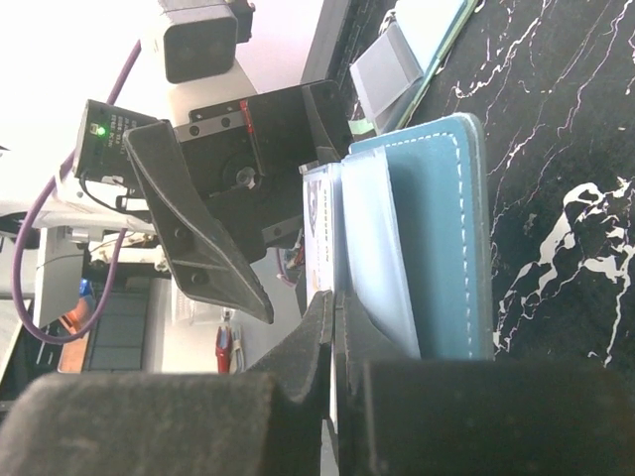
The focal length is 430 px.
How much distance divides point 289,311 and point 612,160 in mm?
504

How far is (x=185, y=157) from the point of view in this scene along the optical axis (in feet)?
0.83

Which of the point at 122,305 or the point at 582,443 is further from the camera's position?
the point at 122,305

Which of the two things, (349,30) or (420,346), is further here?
(349,30)

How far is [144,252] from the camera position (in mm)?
1536

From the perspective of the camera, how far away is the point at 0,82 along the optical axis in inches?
27.43

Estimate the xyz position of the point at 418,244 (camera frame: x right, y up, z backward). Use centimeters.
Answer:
(3.0, -0.2, -12.6)

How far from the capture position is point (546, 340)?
0.23 meters

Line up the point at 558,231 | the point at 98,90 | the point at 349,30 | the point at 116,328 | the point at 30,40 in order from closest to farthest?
the point at 558,231 → the point at 349,30 → the point at 30,40 → the point at 98,90 → the point at 116,328

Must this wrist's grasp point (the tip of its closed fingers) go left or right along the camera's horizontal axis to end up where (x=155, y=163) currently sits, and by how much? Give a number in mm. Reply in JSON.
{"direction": "left", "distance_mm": 90}

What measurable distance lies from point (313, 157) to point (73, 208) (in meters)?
0.29

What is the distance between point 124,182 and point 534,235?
0.27 meters

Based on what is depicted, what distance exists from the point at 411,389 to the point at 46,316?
4.040 feet

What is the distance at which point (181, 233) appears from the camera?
0.782 ft

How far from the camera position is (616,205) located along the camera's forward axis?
196 mm

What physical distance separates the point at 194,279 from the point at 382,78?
0.26 m

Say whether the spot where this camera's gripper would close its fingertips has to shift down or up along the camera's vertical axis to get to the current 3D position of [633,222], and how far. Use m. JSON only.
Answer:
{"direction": "up", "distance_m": 0.028}

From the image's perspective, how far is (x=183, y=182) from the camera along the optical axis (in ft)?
0.75

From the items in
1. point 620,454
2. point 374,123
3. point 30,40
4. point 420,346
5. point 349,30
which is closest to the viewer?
point 620,454

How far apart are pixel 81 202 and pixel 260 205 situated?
0.21 m

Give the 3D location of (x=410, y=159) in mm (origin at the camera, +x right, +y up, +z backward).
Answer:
(28, 24, -128)

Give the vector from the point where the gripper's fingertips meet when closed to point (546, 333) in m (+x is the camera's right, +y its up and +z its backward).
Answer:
(0.118, -0.031, -0.077)

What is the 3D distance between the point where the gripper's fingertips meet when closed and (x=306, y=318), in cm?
3.7

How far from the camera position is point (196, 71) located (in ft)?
0.85

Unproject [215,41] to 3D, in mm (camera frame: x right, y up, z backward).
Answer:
(-57, 110, -244)

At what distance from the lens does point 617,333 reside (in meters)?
0.19

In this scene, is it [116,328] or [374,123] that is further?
[116,328]
